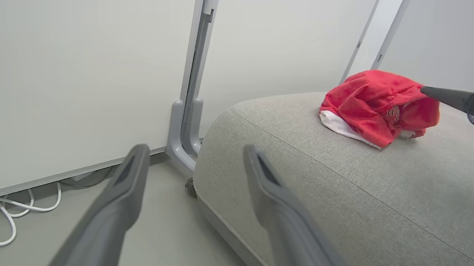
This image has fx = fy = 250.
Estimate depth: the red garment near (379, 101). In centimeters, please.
Maybe 39.7 cm.
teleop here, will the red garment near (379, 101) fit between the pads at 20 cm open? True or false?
true
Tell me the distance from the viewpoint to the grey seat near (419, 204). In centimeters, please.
Depth: 30.1 cm.
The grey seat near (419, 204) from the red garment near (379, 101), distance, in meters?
Close to 0.171 m.
